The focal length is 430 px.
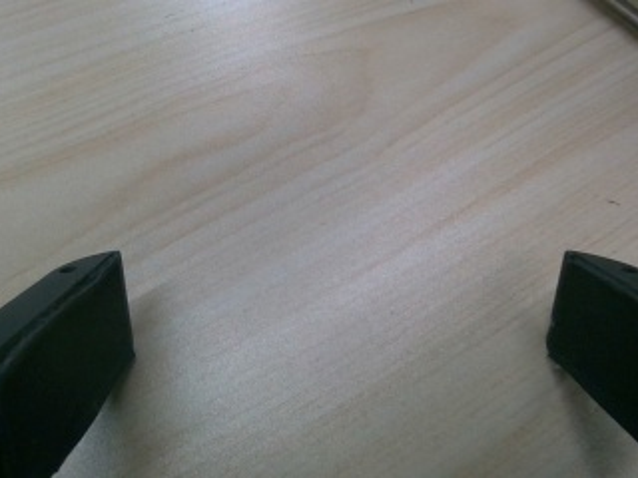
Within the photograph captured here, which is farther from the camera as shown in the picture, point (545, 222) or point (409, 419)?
point (545, 222)

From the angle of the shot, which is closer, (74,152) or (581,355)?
(581,355)

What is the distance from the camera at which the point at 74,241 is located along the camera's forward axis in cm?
10.6

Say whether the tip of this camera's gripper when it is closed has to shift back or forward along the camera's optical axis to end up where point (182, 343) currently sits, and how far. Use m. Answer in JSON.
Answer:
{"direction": "back", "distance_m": 0.018}

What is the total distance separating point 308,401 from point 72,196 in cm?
8.1

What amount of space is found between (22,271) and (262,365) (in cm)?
6.3

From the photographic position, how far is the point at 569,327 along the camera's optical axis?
84 mm

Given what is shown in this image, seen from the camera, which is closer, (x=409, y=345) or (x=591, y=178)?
(x=409, y=345)

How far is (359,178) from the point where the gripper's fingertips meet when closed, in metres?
0.026

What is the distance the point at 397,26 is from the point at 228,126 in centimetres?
6.9

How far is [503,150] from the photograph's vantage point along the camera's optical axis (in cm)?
12.5

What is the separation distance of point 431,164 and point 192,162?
0.066m

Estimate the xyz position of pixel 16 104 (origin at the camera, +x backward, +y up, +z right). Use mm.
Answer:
(-125, 41, -91)

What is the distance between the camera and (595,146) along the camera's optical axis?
12.7 cm

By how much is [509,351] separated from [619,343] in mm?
27

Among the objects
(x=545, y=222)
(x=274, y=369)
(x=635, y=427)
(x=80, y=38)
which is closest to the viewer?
(x=635, y=427)

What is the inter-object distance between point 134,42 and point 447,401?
0.458 ft

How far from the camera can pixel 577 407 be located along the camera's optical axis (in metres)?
0.094

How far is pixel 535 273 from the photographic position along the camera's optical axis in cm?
10.8

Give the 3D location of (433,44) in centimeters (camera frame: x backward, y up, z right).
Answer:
(-14.3, 6.4, 3.7)

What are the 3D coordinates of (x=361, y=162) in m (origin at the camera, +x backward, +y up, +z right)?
(-0.120, 0.021, 0.012)

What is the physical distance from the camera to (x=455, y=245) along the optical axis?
0.361 ft

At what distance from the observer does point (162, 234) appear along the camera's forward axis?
0.108 meters

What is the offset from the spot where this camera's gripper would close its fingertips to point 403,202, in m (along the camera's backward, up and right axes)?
(-0.001, 0.017, 0.019)

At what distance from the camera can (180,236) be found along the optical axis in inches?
4.24

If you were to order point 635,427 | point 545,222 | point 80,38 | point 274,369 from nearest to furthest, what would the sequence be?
point 635,427, point 274,369, point 545,222, point 80,38

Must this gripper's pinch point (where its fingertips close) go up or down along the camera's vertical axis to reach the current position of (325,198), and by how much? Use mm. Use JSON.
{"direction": "up", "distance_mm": 18}
